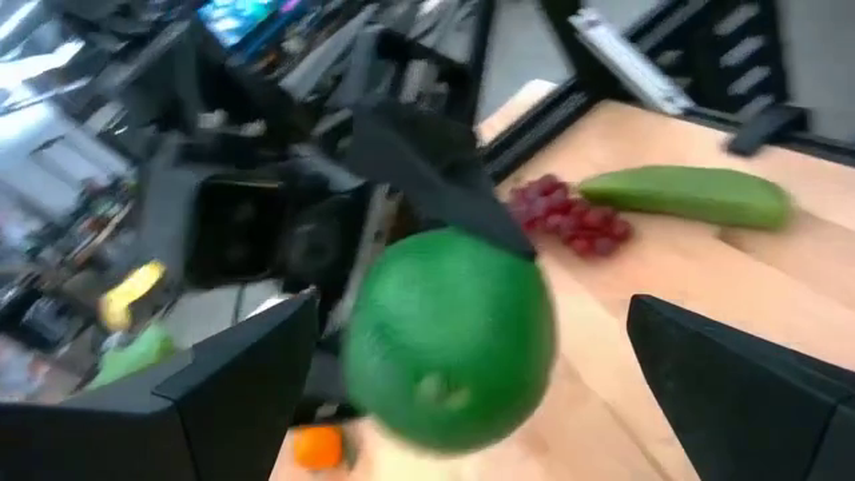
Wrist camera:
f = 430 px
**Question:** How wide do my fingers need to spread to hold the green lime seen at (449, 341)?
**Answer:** 58 millimeters

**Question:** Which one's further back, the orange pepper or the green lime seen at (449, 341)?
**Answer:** the orange pepper

